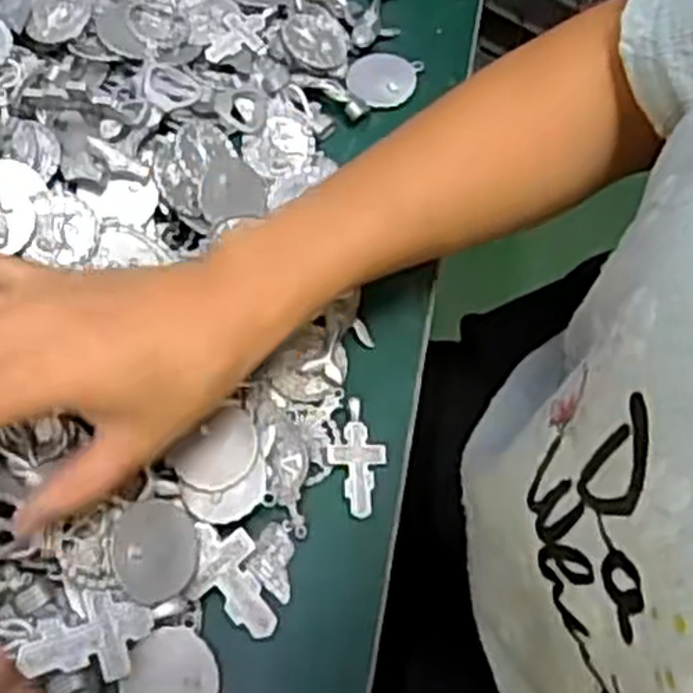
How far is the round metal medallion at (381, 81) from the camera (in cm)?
49.3
